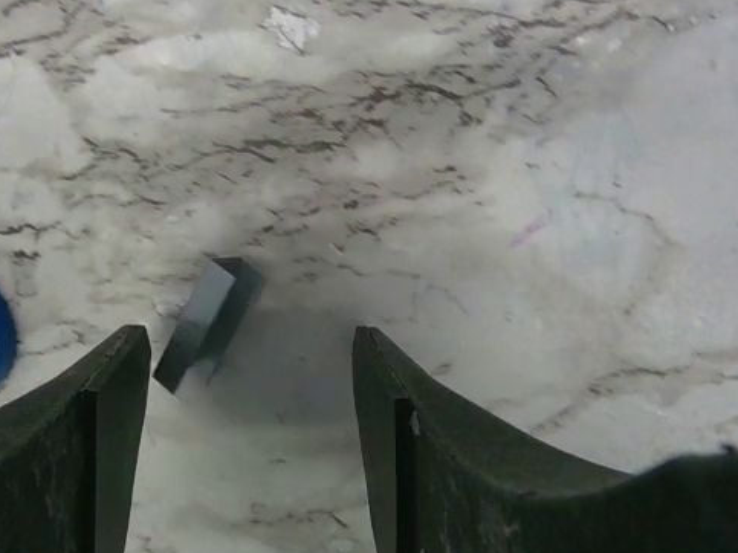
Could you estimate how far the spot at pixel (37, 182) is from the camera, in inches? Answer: 5.8in.
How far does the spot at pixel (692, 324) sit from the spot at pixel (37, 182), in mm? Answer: 149mm.
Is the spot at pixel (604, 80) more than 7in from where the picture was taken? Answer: No.
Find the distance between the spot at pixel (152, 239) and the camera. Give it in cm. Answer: 15.0cm.
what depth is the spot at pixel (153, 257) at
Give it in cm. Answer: 15.1cm.
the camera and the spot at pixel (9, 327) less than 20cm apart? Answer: Yes.
